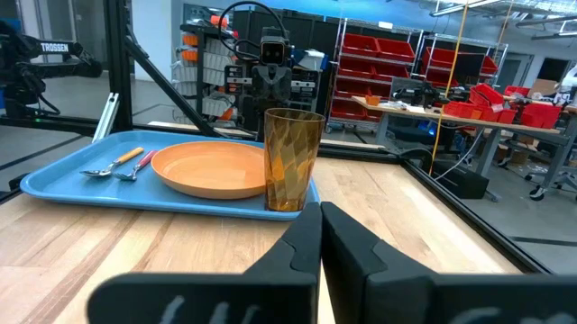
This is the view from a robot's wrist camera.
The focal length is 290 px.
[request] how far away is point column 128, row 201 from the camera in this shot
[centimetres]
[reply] Estimated at 39.0 centimetres.
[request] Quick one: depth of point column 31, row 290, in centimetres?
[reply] Point column 31, row 290 sits about 26.8 centimetres away.
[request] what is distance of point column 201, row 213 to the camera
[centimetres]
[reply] The camera is 40.3 centimetres from point column 201, row 213.
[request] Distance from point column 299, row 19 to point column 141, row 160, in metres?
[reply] Just about 3.447 metres.
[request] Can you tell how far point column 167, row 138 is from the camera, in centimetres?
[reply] It's roughly 68.7 centimetres from the lens.
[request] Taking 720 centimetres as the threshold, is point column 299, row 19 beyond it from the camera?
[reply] no
